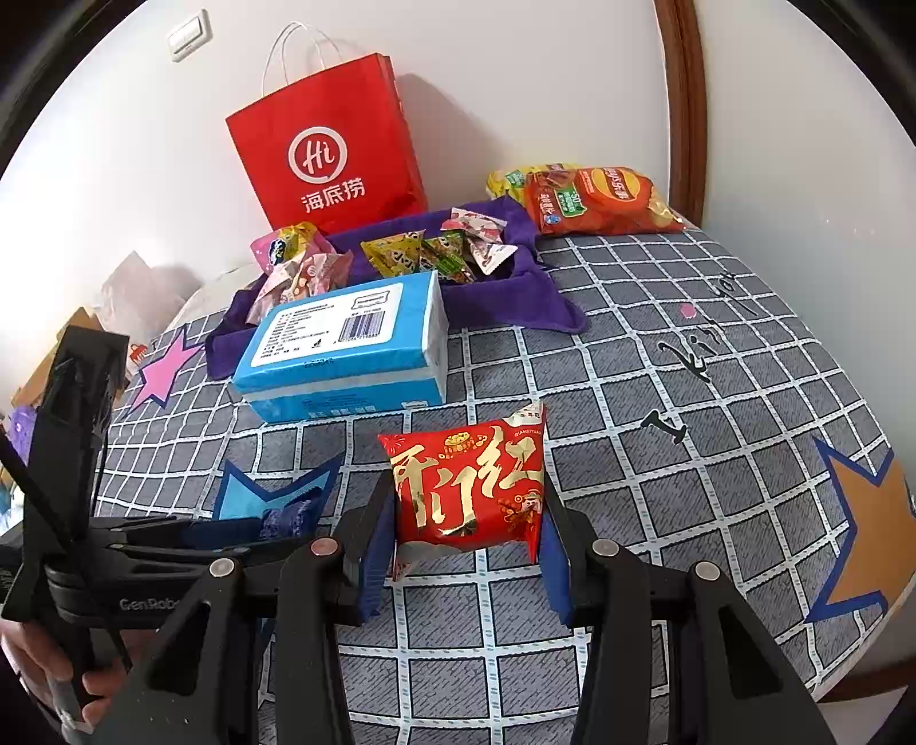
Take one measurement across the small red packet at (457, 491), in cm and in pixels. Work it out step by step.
Actual span ≈ 4.4 cm
Edge pixels: (398, 500), (543, 480)
Span in the image = √((543 − 398)² + (500 − 480)²) = 146 px
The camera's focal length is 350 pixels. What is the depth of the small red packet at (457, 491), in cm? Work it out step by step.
Depth = focal length × actual span ÷ span in the image = 350 × 4.4 ÷ 146 = 10.5 cm
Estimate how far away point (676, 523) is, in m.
0.150
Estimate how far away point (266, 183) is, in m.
0.376
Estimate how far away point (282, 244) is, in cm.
37.5
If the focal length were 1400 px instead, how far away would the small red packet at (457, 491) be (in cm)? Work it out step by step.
Depth = focal length × actual span ÷ span in the image = 1400 × 4.4 ÷ 146 = 42.2 cm
